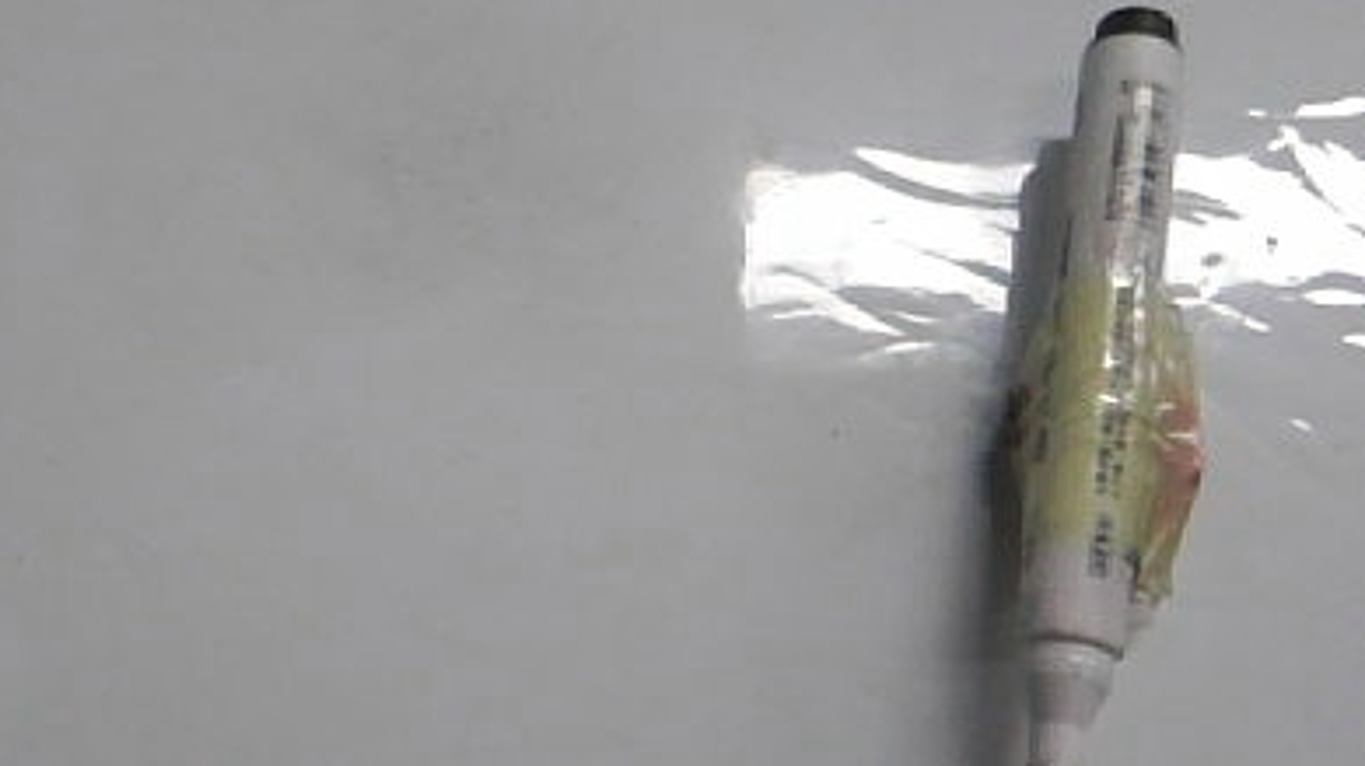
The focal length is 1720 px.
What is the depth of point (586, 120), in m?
0.285
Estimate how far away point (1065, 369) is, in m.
0.249
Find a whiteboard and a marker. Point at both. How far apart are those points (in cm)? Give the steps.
Whiteboard: pixel (225, 477), depth ≈ 26.3 cm
Marker: pixel (1104, 389), depth ≈ 24.7 cm
Difference in the image plane ≈ 13.0 cm
Depth difference = 26.3 - 24.7 = 1.6 cm
Distance = sqrt(difference in the image plane^2 + depth difference^2) = sqrt(13.0^2 + 1.6^2) = 13.1 cm
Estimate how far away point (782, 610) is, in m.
0.262
